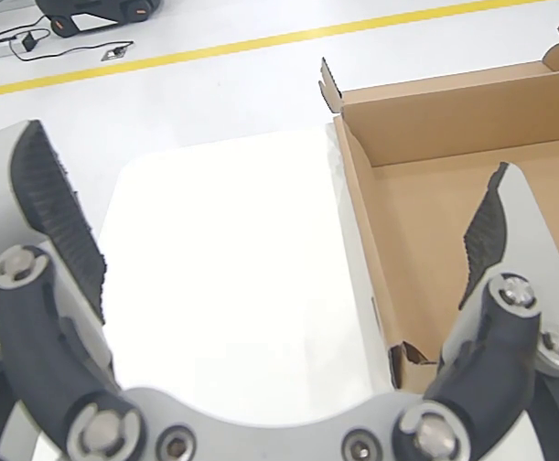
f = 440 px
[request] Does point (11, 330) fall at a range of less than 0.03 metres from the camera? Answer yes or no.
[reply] no
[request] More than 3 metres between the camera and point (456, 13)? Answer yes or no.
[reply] no
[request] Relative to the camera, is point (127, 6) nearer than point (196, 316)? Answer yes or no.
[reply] no
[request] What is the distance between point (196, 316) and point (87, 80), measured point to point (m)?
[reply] Around 1.996 metres.
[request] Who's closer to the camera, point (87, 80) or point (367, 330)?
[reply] It's point (367, 330).
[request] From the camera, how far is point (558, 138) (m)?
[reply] I'd estimate 0.399 metres.
